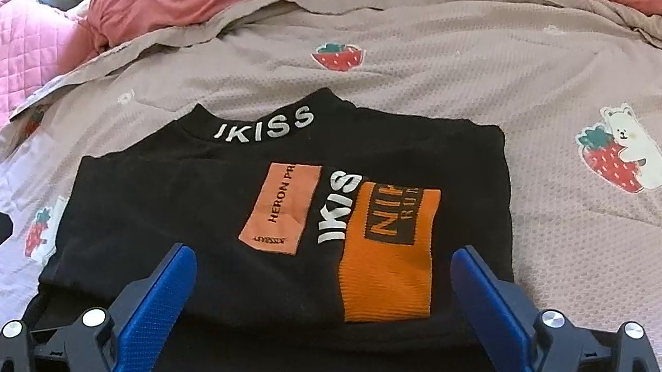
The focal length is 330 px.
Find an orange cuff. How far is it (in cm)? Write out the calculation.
Location: (389, 263)
Endpoints: (343, 250), (431, 257)
Apparent span = √((431 − 343)² + (257 − 250)²) = 88 px
Physical span ≈ 5.1 cm
Distance from the camera = focal length × physical span / apparent span = 330 × 5.1 / 88 = 19.1 cm
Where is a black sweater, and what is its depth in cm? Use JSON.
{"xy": [153, 213], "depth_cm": 22.8}
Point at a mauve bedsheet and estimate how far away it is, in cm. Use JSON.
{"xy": [569, 62], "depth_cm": 27.6}
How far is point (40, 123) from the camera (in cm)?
44.4
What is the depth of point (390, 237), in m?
0.188
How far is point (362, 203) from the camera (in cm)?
20.6
